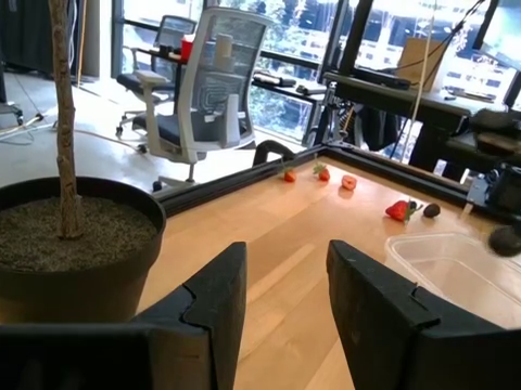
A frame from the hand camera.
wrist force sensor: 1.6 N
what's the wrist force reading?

1.6 N

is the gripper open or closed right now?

The gripper is open, with a clear gap between its two fingers.

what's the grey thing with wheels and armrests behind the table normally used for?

sitting on at a desk

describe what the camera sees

A black gripper over a wooden tabletop with a potted plant on the left, some strawberries and a clear plastic container on the right, and an office with chairs and desks by big windows behind.

Is the plant pot at (x=56, y=249) positioned less than 8 cm from the arm's fingertips? Format: JSON

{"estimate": false}

